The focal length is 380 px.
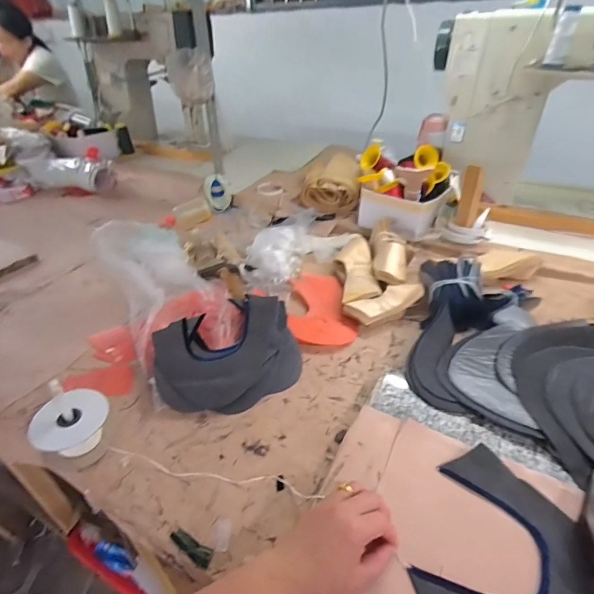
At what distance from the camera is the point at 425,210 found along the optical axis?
843mm

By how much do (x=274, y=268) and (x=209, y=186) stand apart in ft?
1.313

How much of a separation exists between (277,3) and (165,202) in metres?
1.793

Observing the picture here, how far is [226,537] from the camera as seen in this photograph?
425mm

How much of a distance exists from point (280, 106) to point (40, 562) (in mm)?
1837

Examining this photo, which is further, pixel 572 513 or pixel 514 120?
pixel 514 120

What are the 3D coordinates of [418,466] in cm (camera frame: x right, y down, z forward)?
(14.7, 20.5, 46.2)

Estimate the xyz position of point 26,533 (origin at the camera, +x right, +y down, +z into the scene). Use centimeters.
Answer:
(-76.5, 67.0, 107.9)

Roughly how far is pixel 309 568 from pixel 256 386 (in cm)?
26.1

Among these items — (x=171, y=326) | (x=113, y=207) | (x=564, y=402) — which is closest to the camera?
(x=564, y=402)

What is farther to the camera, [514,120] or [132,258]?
[514,120]

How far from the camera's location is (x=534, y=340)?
21.92 inches

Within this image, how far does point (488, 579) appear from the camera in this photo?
1.208ft

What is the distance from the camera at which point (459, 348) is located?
588 mm

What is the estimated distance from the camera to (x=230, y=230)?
3.298 feet

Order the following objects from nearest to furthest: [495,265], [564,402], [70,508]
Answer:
[564,402]
[495,265]
[70,508]

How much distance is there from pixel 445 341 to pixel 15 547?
126.8 cm

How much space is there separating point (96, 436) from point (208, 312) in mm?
262

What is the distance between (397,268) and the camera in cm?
74.5

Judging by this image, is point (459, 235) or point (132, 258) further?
point (459, 235)

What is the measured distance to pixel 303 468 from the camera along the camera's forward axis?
0.486m

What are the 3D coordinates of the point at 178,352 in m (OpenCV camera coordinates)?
(-0.184, 0.086, 0.594)

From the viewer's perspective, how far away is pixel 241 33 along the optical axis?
1.423 m
